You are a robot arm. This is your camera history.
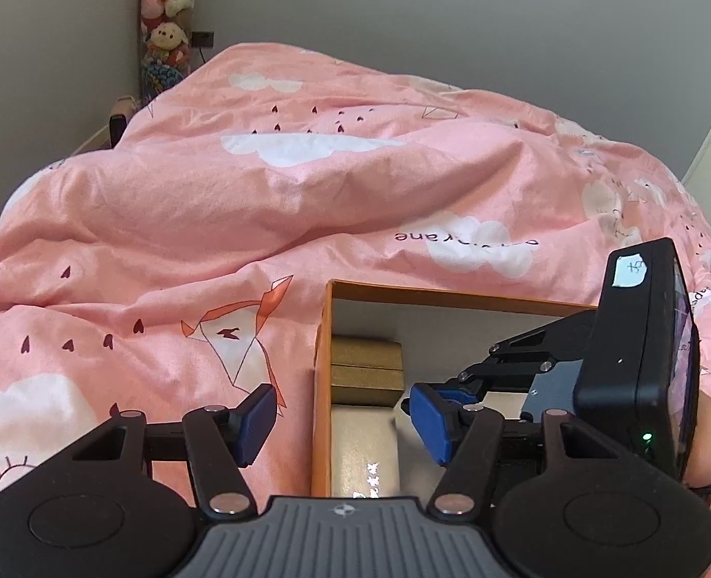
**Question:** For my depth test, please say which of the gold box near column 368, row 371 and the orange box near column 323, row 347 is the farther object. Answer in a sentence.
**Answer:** The gold box sits farther back.

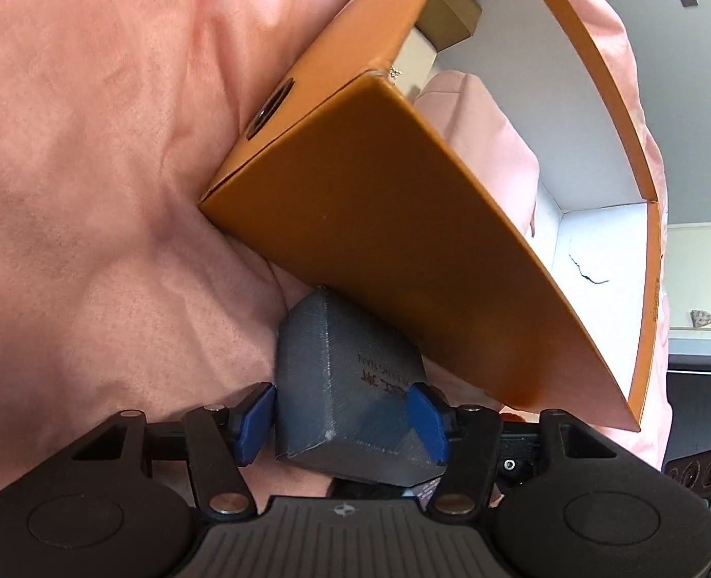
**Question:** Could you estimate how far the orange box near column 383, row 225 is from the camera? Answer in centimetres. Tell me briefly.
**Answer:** Depth: 10.1 cm.

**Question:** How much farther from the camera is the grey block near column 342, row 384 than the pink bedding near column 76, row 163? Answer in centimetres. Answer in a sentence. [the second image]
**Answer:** That's about 4.7 cm.

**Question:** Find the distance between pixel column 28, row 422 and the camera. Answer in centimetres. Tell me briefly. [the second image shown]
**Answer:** 6.8 cm from the camera.

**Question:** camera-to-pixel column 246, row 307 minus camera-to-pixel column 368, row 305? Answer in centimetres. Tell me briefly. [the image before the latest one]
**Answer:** Something like 6.5 cm.

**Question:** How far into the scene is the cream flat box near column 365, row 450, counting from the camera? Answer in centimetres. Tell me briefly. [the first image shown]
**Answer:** About 26.1 cm.

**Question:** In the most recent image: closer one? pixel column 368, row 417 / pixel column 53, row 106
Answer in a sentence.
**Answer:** Pretty sure it's pixel column 53, row 106.

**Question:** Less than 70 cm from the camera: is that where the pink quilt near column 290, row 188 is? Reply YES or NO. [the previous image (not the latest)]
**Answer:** YES.

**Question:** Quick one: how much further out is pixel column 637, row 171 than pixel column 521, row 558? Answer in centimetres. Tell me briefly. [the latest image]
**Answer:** Roughly 21.5 cm.

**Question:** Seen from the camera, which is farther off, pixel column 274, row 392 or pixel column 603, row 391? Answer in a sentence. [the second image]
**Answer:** I think pixel column 603, row 391.

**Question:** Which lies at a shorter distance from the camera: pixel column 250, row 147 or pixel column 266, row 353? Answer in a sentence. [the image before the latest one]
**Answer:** Pixel column 266, row 353 is nearer.

